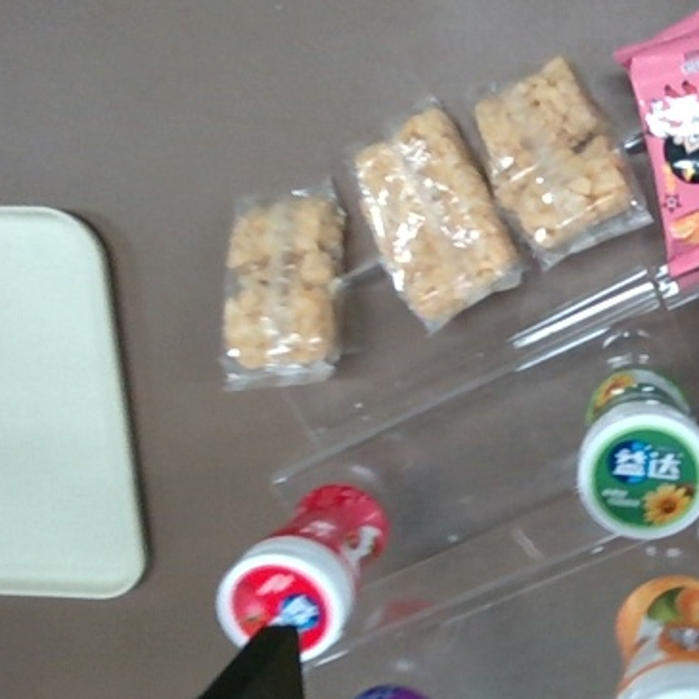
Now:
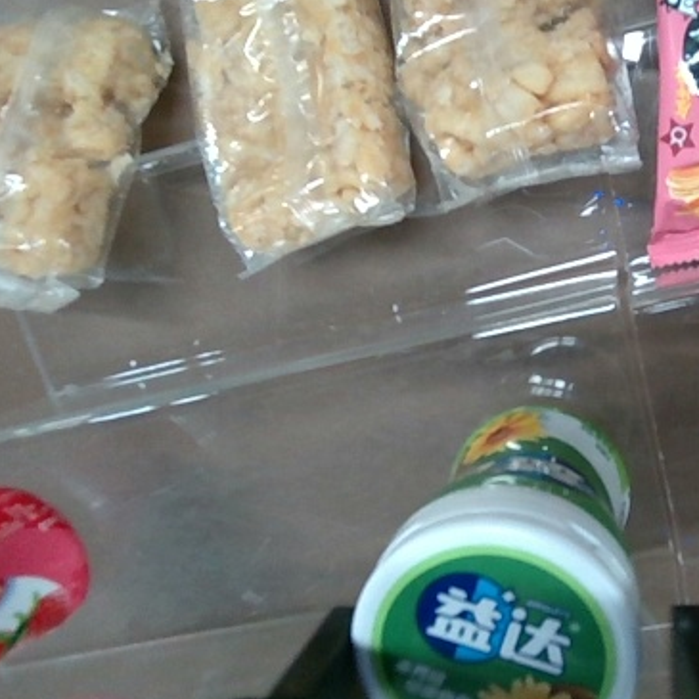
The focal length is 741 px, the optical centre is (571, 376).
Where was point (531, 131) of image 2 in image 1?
[587, 216]
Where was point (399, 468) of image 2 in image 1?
[534, 436]
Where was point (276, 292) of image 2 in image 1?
[434, 341]
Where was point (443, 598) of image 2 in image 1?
[618, 455]
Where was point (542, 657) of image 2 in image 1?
[668, 473]
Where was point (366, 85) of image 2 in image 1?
[481, 207]
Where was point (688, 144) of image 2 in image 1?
[678, 205]
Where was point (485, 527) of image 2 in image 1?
[630, 419]
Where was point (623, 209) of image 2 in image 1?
[644, 243]
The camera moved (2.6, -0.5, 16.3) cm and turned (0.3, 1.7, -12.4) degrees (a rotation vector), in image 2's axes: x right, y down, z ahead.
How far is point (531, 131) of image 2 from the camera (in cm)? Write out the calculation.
In image 1: (587, 216)
Lens distortion: small
Corrected for the turn = (587, 216) rotated by (-0.3, -1.7, 12.4) degrees = (599, 225)
Parallax in y = 225 - 131 = 94 px
Pixels from centre = 225 - 376 = -151 px
Depth = (focal length * move down - pixels from centre * move ahead) / parallax = (741 * (-0.5) - (-151) * 16.3) / 94 = (-370.5 - (-2461.3)) / 94 = 2090.8 / 94 = 22.2 cm
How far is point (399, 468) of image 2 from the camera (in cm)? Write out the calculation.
In image 1: (534, 436)
Lens distortion: small
Corrected for the turn = (534, 436) rotated by (-0.3, -1.7, 12.4) degrees = (500, 428)
Parallax in x = 500 - 399 = 101 px
Pixels from centre = 500 - 571 = -71 px
Depth = (focal length * move right - pixels from centre * move ahead) / parallax = (741 * 2.6 - (-71) * 16.3) / 101 = (1926.6 - (-1157.3)) / 101 = 3083.9 / 101 = 30.5 cm
